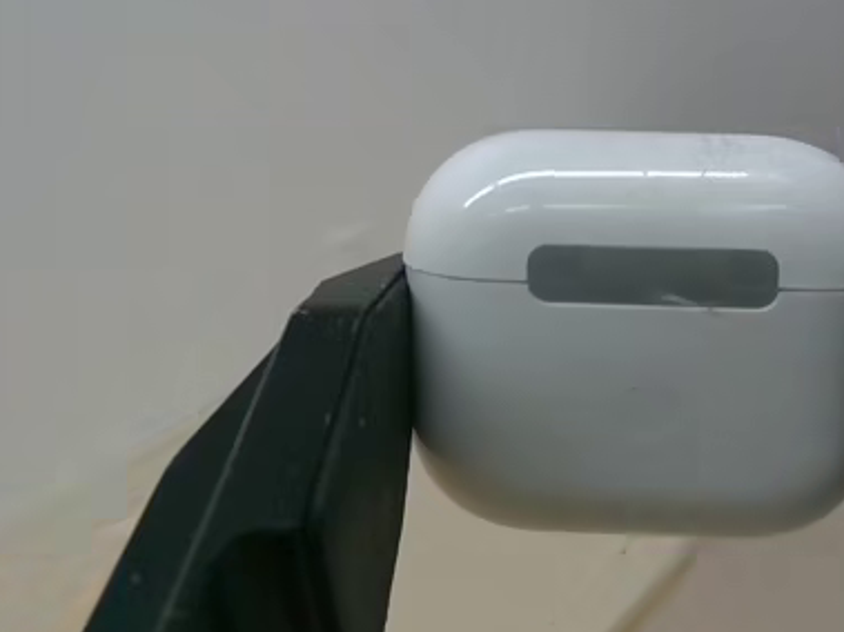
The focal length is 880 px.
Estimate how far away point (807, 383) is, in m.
0.086
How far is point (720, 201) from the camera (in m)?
0.084
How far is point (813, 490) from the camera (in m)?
0.089
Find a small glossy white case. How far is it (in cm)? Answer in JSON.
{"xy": [651, 310], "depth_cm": 8.6}
